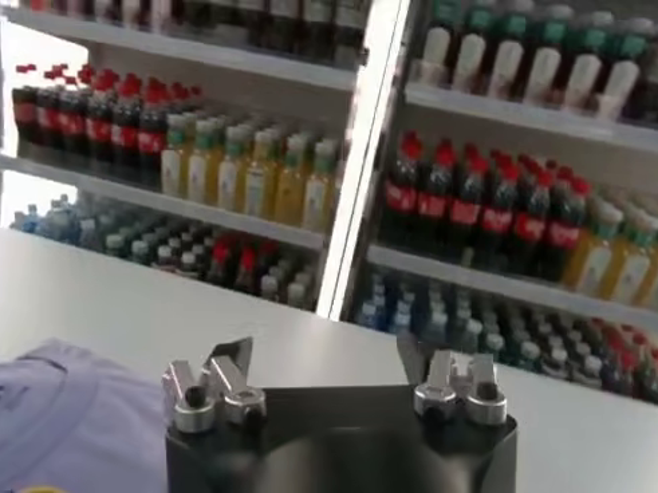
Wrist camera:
For this image, determine the depth of the shirt seen at <31, 421>. No need to be exact.
28cm
Quick one: the spot at <633, 448> nearer the lens than the spot at <386, 299>? Reply YES or NO.
YES
Depth reading at the spot at <580, 101>? No need to be exact.
93cm
Depth to the spot at <532, 107>, please. No need to be exact.
91cm
How much is the distance from the spot at <532, 107> to the shirt seen at <31, 421>? No need to be exact.
96cm
How much distance separates the camera from the spot at <394, 350>? No need to be exact.
47cm
how far apart the spot at <580, 101> and the spot at <633, 448>
No need to be exact.
76cm
